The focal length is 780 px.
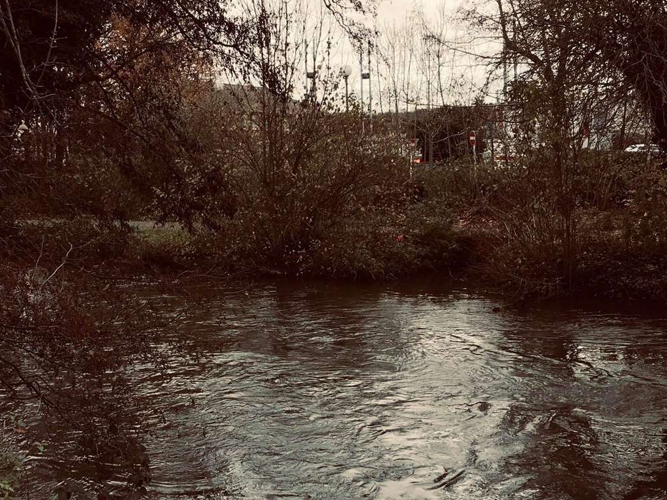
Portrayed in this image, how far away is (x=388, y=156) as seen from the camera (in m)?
18.7

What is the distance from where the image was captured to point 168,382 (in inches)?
380

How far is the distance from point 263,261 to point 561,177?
6.79m

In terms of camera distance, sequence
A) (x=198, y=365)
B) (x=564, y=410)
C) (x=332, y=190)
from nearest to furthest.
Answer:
(x=564, y=410), (x=198, y=365), (x=332, y=190)

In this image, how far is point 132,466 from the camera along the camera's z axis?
5.81 metres

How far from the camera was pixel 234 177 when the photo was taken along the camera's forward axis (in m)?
17.3

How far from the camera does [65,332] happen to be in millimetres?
5445

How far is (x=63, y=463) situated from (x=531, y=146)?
10227mm

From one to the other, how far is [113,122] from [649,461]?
6.80m

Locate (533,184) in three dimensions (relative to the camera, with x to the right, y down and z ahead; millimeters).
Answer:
(3594, -1181, 14390)

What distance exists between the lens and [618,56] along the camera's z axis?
472 inches

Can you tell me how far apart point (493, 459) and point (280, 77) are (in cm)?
604

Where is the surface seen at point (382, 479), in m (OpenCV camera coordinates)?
(0.41, 1.98, 6.87)

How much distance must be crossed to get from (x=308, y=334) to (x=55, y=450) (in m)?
5.66

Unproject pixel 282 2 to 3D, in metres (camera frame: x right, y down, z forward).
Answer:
(-1.13, -5.47, 17.07)

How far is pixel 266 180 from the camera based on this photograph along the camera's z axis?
1708 cm

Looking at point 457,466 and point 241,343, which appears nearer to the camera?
point 457,466

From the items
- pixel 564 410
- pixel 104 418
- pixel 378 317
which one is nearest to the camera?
pixel 104 418

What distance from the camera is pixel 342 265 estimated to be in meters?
17.3

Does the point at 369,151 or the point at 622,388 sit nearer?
the point at 622,388

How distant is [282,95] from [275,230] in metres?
6.58

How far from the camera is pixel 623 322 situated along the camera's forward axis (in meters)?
13.3
